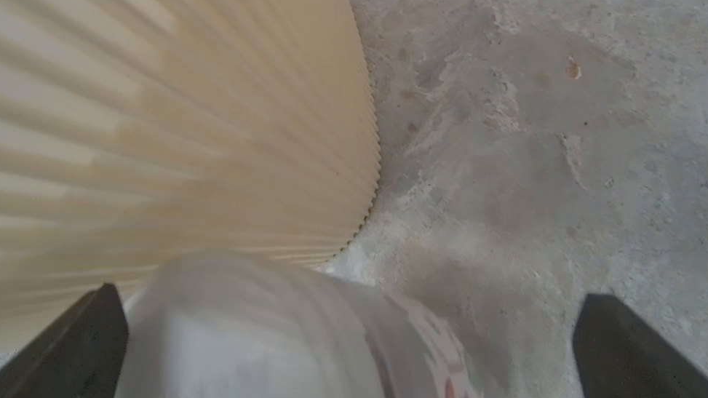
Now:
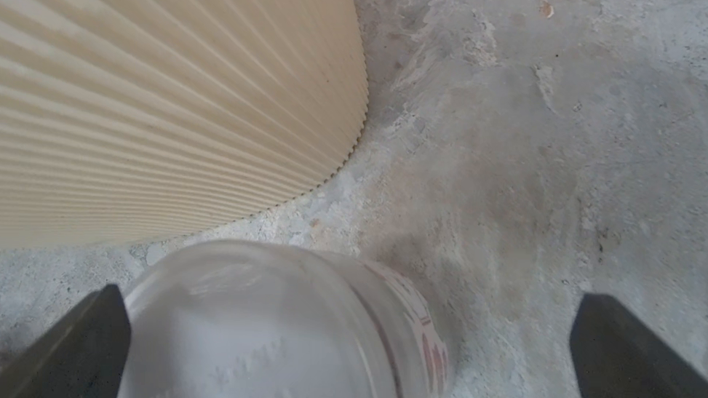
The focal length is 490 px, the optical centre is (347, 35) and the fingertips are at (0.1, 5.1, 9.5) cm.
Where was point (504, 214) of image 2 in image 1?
[529, 302]
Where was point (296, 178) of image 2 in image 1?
[305, 249]
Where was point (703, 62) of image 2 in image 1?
out of view
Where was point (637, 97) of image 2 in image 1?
[675, 175]
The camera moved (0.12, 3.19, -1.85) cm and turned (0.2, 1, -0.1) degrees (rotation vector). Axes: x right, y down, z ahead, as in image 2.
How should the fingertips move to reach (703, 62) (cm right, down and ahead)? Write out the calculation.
Same point in image 1: out of view, so can't triangulate
Depth by eye ≈ 24.4 cm
Right of the camera ≈ 17.9 cm
Down from the camera ≈ 1.2 cm
Offset = (right, down, depth) − fingertips = (17.9, 1.2, 24.4) − (0.1, 5.1, 9.5) = (17.8, -3.9, 14.9) cm
Between the fingers? no
